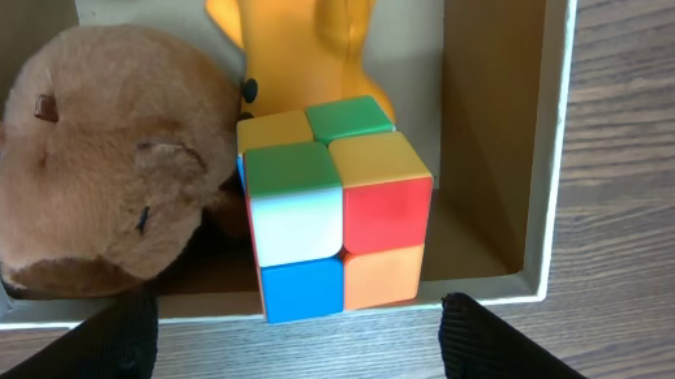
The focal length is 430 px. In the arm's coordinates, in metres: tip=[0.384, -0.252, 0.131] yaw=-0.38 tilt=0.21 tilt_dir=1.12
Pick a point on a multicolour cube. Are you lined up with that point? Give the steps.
Multicolour cube: at (334, 172)
Spot straight below the gripper: (298, 260)
Offset right in the image ≈ 0.010 m
Offset up in the image ≈ 0.024 m
Image right, in the arm's axes = (cos(yaw), sin(yaw)) = (cos(-0.38), sin(-0.38)) = (0.929, -0.371)
Image up, in the arm's axes = (-sin(yaw), cos(yaw)) = (0.371, 0.929)
Move = offset right · image right + offset up · image up = 0.010 · (0.929, -0.371) + 0.024 · (0.371, 0.929) = (0.018, 0.019) m
Goal = tip + move = (0.384, -0.252) + (0.018, 0.019) = (0.402, -0.233) m
Distance to move = √(0.018² + 0.019²) = 0.026 m
Lined up (within 0.02 m)? 0.026 ≥ 0.02, so no
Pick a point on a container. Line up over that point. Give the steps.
Container: at (471, 41)
Spot straight below the gripper: (298, 260)
Offset right in the image ≈ 0.073 m
Offset up in the image ≈ 0.062 m
Image right, in the arm's axes = (cos(yaw), sin(yaw)) = (cos(-0.38), sin(-0.38)) = (0.929, -0.371)
Image up, in the arm's axes = (-sin(yaw), cos(yaw)) = (0.371, 0.929)
Move = offset right · image right + offset up · image up = 0.073 · (0.929, -0.371) + 0.062 · (0.371, 0.929) = (0.091, 0.031) m
Goal = tip + move = (0.384, -0.252) + (0.091, 0.031) = (0.475, -0.221) m
Distance to move = √(0.091² + 0.031²) = 0.096 m
Lined up already (within 0.02 m)? 0.096 ≥ 0.02, so no
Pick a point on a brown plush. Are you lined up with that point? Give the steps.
Brown plush: at (111, 169)
Spot straight below the gripper: (298, 260)
Offset right in the image ≈ -0.055 m
Offset up in the image ≈ 0.022 m
Image right, in the arm's axes = (cos(yaw), sin(yaw)) = (cos(-0.38), sin(-0.38)) = (0.929, -0.371)
Image up, in the arm's axes = (-sin(yaw), cos(yaw)) = (0.371, 0.929)
Move = offset right · image right + offset up · image up = -0.055 · (0.929, -0.371) + 0.022 · (0.371, 0.929) = (-0.043, 0.041) m
Goal = tip + move = (0.384, -0.252) + (-0.043, 0.041) = (0.341, -0.211) m
Distance to move = √((-0.043)² + 0.041²) = 0.059 m
Lined up (within 0.02 m)? 0.059 ≥ 0.02, so no
